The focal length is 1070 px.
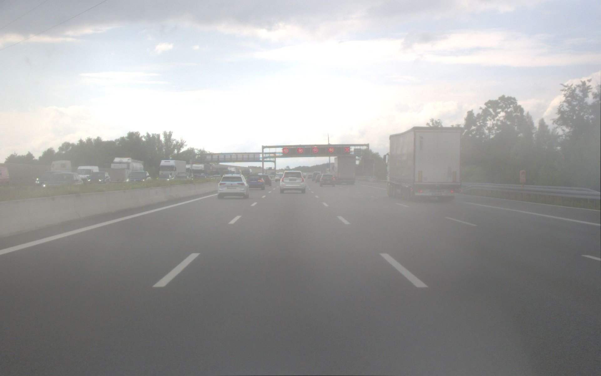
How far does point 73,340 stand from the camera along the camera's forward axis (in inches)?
382

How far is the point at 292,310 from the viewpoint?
11.8 meters

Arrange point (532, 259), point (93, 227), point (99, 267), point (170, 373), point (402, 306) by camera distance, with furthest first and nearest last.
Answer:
point (93, 227)
point (532, 259)
point (99, 267)
point (402, 306)
point (170, 373)

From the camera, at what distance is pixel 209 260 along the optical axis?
739 inches

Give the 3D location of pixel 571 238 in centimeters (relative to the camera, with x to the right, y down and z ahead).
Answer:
(652, 128, 2557)

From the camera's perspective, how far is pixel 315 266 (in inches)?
684

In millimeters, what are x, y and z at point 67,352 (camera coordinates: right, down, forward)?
(-1934, 1402, 8978)

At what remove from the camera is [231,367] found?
8340mm

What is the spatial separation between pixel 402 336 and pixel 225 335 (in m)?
1.63

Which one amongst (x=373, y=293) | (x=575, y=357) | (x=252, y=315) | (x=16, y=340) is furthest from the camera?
(x=373, y=293)

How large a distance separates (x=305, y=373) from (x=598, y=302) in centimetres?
580

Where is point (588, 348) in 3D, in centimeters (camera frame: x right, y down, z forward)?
(252, 142, 932)

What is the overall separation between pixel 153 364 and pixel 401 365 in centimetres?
195

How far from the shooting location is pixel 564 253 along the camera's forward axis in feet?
67.6

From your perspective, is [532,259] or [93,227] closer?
[532,259]

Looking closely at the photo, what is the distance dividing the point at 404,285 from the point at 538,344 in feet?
15.8

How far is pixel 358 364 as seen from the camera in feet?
28.0

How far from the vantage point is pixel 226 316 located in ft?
37.3

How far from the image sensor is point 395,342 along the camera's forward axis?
959 centimetres

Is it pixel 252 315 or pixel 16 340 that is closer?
pixel 16 340

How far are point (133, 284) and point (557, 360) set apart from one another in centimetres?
725

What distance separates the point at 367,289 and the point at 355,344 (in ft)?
13.8

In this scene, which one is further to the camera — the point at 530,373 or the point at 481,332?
the point at 481,332
